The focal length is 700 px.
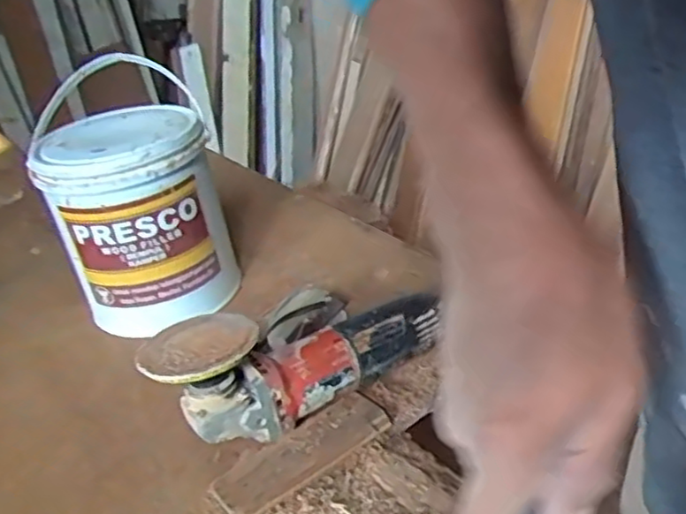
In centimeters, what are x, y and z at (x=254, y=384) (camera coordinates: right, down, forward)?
(-7.3, 10.6, 58.6)

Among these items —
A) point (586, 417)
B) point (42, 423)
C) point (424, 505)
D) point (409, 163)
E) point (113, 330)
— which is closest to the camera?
point (586, 417)

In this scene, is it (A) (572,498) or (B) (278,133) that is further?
(B) (278,133)

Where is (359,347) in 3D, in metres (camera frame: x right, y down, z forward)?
(0.015, 0.081, 0.629)

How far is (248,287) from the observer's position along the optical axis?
0.839 m

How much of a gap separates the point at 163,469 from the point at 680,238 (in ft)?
1.675

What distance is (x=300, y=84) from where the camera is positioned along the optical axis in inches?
111.25

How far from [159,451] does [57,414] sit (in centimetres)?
12.9

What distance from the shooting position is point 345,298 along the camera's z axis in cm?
78.3

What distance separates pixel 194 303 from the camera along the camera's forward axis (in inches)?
31.37

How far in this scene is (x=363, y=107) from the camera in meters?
2.343

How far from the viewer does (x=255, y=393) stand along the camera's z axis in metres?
0.584

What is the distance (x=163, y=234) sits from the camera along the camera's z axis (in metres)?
0.740

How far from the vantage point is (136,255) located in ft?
2.438

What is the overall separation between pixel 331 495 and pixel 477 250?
1.141ft

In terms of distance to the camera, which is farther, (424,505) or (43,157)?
(43,157)

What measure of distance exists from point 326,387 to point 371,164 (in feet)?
5.582

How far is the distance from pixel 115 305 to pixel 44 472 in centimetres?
19.7

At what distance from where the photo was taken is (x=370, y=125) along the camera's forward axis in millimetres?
2302

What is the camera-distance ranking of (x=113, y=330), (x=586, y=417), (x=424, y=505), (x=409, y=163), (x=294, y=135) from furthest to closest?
(x=294, y=135)
(x=409, y=163)
(x=113, y=330)
(x=424, y=505)
(x=586, y=417)

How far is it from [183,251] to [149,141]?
0.123 metres

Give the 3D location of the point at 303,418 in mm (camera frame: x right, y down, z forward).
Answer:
(-34, 141, 618)
